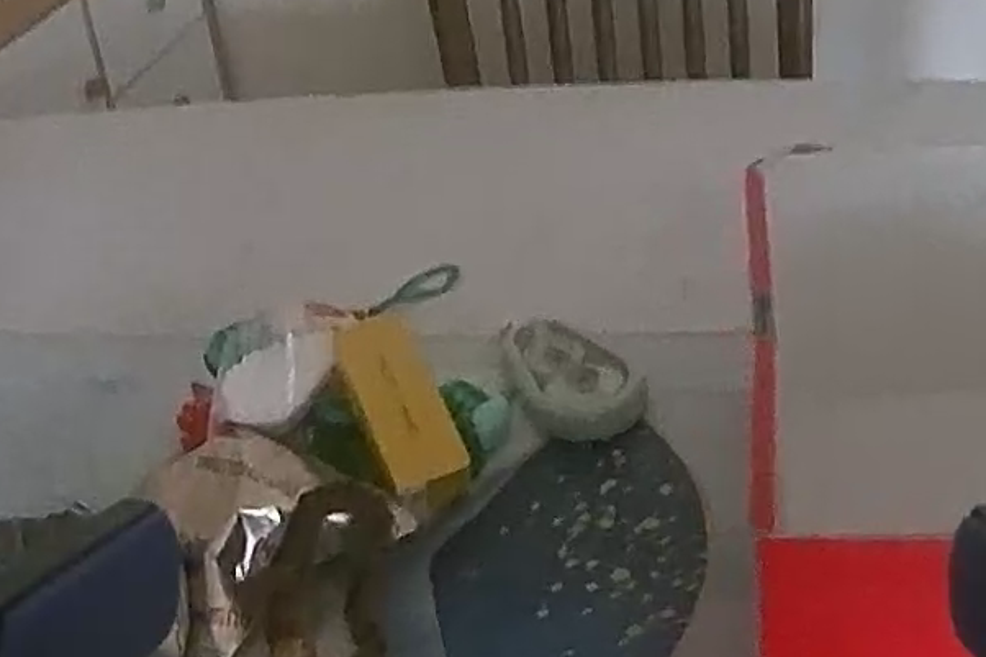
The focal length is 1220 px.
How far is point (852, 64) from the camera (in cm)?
150.6
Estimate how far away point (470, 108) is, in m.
0.820
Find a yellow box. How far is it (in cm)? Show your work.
Position in the image: (384, 367)
Edge pixels: (360, 319), (444, 501)
Apparent span = √((444 - 360)² + (501 - 319)²) = 200 px
Physical span ≈ 7.9 cm
Distance = focal length × physical span / apparent span = 1220 × 7.9 / 200 = 48.2 cm
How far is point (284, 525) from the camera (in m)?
0.426
